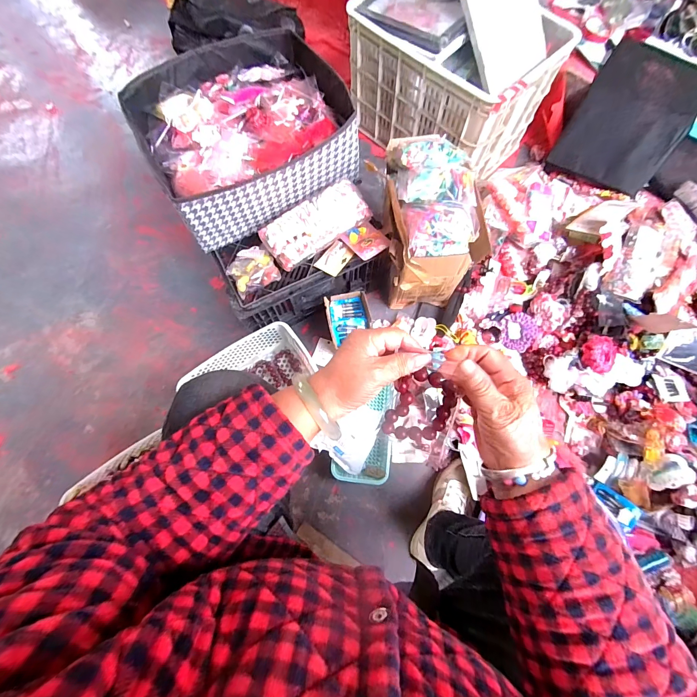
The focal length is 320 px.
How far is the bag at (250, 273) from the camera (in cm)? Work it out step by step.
Edges: (234, 282), (273, 258)
True size ≈ 9.9 cm
Size in the image = √((273 - 234)² + (282 - 258)²) = 46 px
Depth = focal length × true size / size in the image = 320 × 9.9 / 46 = 68.9 cm
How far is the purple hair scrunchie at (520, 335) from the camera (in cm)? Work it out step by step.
Edges: (521, 311), (521, 354)
True size ≈ 11.4 cm
Size in the image = 354 - 311 = 43 px
Depth = focal length × true size / size in the image = 320 × 11.4 / 43 = 84.8 cm
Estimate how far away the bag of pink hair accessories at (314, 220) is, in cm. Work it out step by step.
Edges: (270, 253), (361, 194)
True size ≈ 23.4 cm
Size in the image = √((361 - 270)² + (253 - 194)²) = 108 px
Depth = focal length × true size / size in the image = 320 × 23.4 / 108 = 69.3 cm
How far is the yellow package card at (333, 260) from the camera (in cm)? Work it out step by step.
Edges: (346, 245), (323, 272)
True size ≈ 8.0 cm
Size in the image = √((346 - 323)² + (272 - 245)²) = 35 px
Depth = focal length × true size / size in the image = 320 × 8.0 / 35 = 73.1 cm
